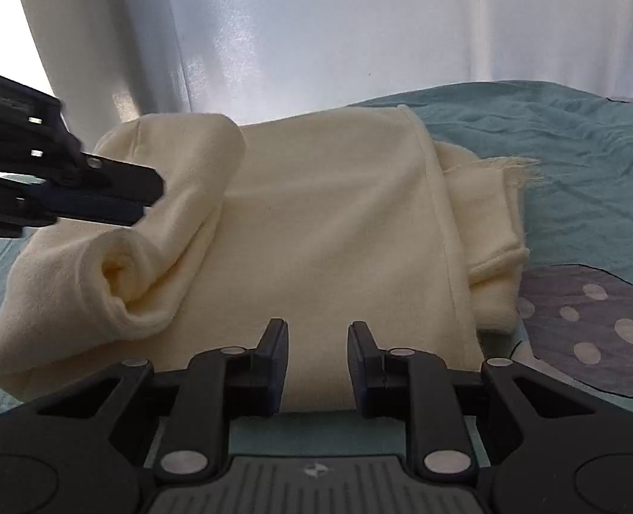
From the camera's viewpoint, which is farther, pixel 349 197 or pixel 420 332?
pixel 349 197

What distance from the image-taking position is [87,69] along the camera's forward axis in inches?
16.61

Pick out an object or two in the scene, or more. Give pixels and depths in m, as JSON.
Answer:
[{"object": "teal bed sheet", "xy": [609, 205], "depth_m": 0.240}]

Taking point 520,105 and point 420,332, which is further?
point 520,105

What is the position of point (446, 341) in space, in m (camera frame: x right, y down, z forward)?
(0.052, 0.034, 0.173)

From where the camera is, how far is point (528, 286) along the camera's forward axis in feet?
0.694

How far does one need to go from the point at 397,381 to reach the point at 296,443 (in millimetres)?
94

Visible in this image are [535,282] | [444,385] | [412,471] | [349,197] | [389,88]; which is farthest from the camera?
[389,88]

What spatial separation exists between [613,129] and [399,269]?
23.0cm

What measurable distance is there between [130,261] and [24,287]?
4.7 cm

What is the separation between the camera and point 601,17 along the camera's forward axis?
37.3 cm

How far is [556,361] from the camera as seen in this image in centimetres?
17.7

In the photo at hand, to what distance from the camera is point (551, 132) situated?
30.9 centimetres

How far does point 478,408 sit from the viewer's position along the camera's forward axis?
0.085 meters

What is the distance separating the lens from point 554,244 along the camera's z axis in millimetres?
229

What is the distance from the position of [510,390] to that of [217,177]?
212 mm

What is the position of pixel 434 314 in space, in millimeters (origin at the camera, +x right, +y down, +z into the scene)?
(49, 24, 182)

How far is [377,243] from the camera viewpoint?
0.223 m
